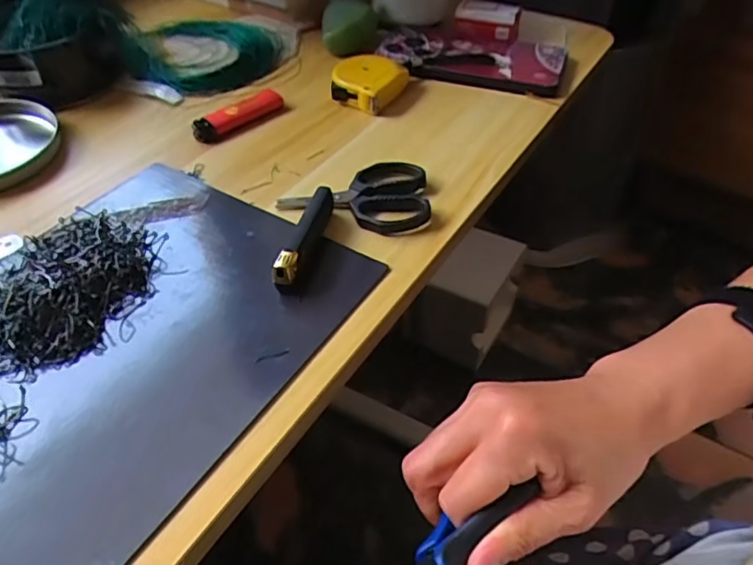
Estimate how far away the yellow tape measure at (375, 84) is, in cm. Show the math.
Edge pixels: (331, 80), (409, 80)
Actual size ~ 6.5 cm
Size in the image = 409 - 331 = 78 px
Focal length ~ 570 px
Distance from the camera = focal length * actual size / size in the image = 570 * 6.5 / 78 = 47.5 cm
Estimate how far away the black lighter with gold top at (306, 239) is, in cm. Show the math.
Edge pixels: (332, 193), (277, 289)
Actual size ~ 6.6 cm
Size in the image = sqrt((332 - 277)**2 + (289 - 193)**2) = 111 px
Distance from the camera = focal length * actual size / size in the image = 570 * 6.6 / 111 = 33.9 cm
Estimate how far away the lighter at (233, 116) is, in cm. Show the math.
Edge pixels: (194, 136), (282, 96)
Actual size ~ 7.5 cm
Size in the image = sqrt((282 - 194)**2 + (136 - 96)**2) = 97 px
Distance from the camera = focal length * actual size / size in the image = 570 * 7.5 / 97 = 44.1 cm
